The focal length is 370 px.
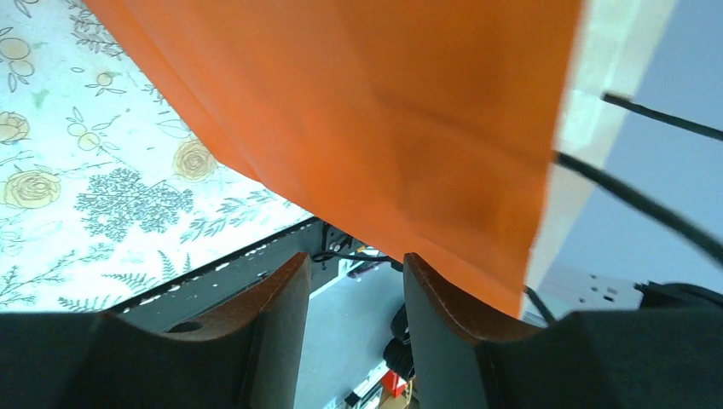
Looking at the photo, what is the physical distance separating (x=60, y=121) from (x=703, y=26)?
2.375 feet

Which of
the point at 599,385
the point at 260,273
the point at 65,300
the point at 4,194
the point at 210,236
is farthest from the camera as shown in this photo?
the point at 260,273

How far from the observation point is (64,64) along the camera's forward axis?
216mm

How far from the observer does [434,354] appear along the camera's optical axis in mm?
90

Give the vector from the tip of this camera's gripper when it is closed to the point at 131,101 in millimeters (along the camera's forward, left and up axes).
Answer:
(102, 158, 93)

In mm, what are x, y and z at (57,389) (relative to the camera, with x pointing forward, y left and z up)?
(31, 26, -15)

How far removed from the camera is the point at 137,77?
0.814ft

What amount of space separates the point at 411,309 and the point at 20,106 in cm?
24.7

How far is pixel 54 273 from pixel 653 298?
50.2 cm

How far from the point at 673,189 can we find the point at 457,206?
664mm

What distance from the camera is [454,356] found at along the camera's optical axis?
71mm

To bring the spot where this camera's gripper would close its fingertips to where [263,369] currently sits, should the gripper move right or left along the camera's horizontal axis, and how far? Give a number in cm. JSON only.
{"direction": "left", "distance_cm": 2.0}

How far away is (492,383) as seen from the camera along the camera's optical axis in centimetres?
5.5

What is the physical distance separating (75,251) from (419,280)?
0.885ft

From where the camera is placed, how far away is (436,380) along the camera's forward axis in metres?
0.089

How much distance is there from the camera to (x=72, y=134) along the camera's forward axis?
23.2cm

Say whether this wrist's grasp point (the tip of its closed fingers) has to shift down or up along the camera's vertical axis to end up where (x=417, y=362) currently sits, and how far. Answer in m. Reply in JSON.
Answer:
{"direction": "down", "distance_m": 0.030}

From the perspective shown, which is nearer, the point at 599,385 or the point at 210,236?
the point at 599,385

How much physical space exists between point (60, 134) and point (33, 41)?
0.053 m

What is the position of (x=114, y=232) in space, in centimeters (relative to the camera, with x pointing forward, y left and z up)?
(27.8, 19.0, -1.8)

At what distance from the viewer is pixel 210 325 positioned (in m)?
0.073

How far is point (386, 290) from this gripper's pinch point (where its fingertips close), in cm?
59.8

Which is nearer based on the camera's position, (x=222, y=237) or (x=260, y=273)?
(x=222, y=237)

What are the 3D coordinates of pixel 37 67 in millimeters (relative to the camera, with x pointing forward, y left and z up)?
(208, 186, 81)

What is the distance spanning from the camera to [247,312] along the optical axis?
0.273 ft

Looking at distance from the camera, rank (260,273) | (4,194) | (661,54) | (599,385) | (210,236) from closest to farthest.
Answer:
1. (599,385)
2. (4,194)
3. (210,236)
4. (260,273)
5. (661,54)

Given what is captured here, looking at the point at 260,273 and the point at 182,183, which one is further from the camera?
the point at 260,273
